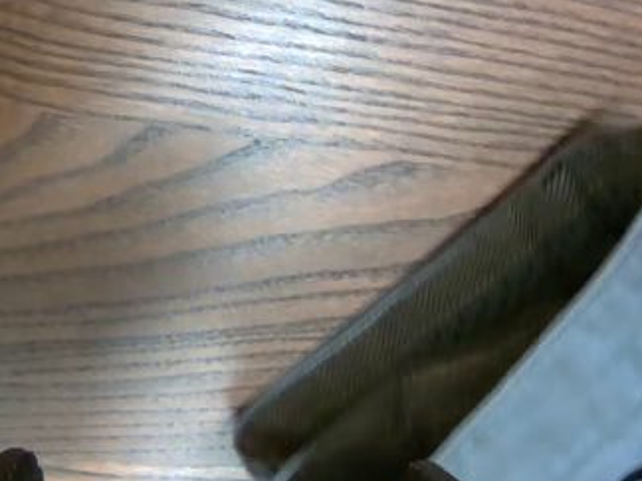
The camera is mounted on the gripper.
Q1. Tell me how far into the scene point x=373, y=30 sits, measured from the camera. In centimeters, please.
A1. 20 centimeters

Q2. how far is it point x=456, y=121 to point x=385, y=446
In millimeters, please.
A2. 116 millimeters

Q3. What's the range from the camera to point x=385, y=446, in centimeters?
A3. 24 centimeters

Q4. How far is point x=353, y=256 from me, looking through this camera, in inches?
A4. 9 inches

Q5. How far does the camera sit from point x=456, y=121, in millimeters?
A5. 220 millimeters

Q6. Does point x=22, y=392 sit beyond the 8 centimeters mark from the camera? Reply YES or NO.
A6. YES

